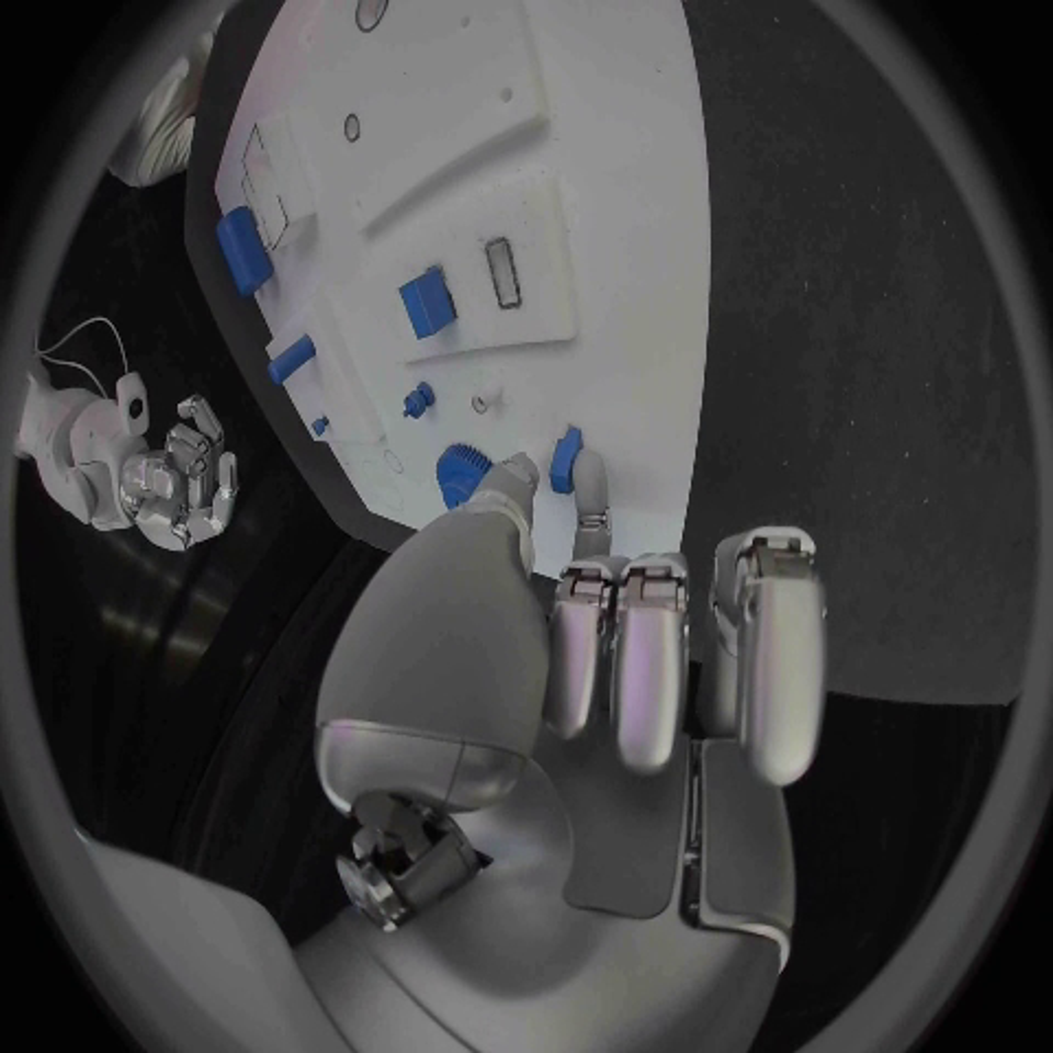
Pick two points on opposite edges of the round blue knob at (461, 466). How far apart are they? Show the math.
Physical size: about 3.5 cm
Opposite edges: (443, 493), (475, 448)
Apparent size = sqrt((475 - 443)^2 + (493 - 448)^2) = 55 px
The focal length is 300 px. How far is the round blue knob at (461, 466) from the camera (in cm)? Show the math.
Distance = focal length * physical size / apparent size = 300 * 3.5 / 55 = 19.1 cm
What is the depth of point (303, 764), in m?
0.624
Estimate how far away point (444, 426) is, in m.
0.192
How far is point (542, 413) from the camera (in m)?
0.148
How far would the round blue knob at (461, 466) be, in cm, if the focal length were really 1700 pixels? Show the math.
Distance = focal length * physical size / apparent size = 1700 * 3.5 / 55 = 108.2 cm
